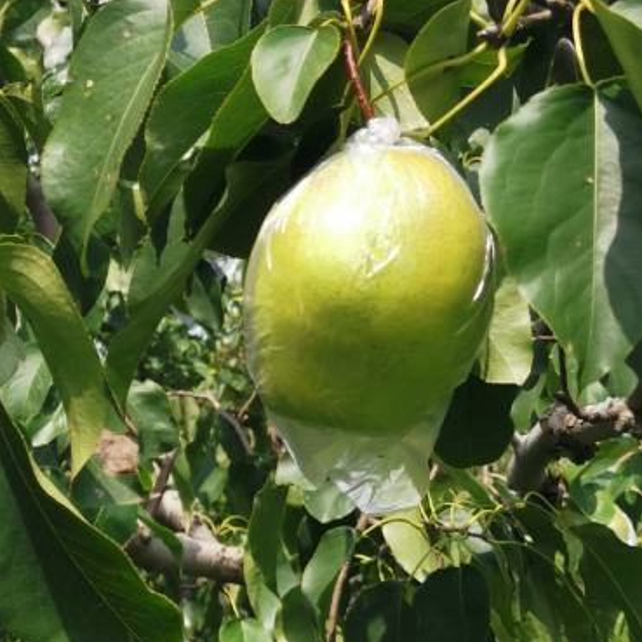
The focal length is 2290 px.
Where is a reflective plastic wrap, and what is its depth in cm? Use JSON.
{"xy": [369, 310], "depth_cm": 70.3}
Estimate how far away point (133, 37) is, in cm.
79.6
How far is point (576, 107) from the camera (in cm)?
71.0
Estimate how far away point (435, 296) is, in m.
0.707
